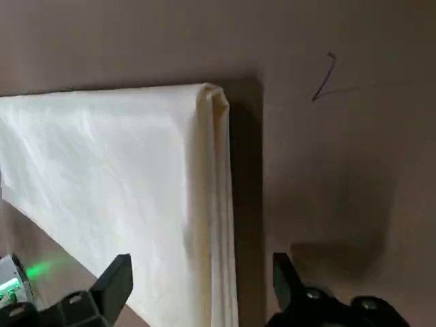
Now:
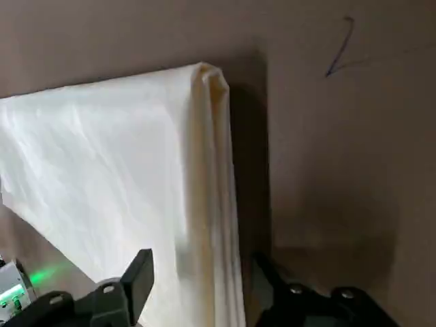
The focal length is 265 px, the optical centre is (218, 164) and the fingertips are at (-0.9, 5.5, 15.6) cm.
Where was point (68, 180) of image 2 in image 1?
[73, 179]
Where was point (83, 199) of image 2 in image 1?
[86, 197]
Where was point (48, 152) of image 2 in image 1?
[53, 151]
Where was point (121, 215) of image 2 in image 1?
[125, 213]
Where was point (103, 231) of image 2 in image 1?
[106, 227]
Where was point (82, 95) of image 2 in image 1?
[93, 101]
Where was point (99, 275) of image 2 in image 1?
[98, 269]
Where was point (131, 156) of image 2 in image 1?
[137, 159]
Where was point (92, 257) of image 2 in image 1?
[93, 251]
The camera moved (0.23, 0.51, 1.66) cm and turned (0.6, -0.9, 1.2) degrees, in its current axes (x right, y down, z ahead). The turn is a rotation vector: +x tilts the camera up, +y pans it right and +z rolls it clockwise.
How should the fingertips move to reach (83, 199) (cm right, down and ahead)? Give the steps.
In image 1: (86, 197)
Lens distortion: small
Corrected for the turn = (86, 197) rotated by (-0.6, 0.9, -1.2) degrees = (92, 202)
Shift in x = 92 - 83 = 9 px, too small to triangulate
Depth ~ 26.9 cm
Right of the camera ~ -13.9 cm
Down from the camera ~ 3.6 cm
Offset = (right, down, depth) - fingertips = (-13.9, 3.6, 26.9) - (-0.9, 5.5, 15.6) = (-13.0, -1.9, 11.3) cm
If I closed now, would that point be between the fingertips? no
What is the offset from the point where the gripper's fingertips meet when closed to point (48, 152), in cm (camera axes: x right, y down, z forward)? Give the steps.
In image 1: (53, 151)
Lens distortion: small
Corrected for the turn = (53, 151) rotated by (-0.6, 0.9, -1.2) degrees = (59, 157)
Shift in x = 59 - 48 = 11 px
Pixels from centre = 59 - 218 = -159 px
Depth = (focal length * move right - pixels from centre * move ahead) / shift = (265 * 0.23 - (-159) * 1.66) / 11 = (60.95 - (-263.94)) / 11 = 324.89 / 11 = 29.5 cm
Right of the camera ~ -19.3 cm
Down from the camera ~ -1.3 cm
Offset = (right, down, depth) - fingertips = (-19.3, -1.3, 29.5) - (-0.9, 5.5, 15.6) = (-18.4, -6.8, 13.9) cm
If I closed now, would that point be between the fingertips? no
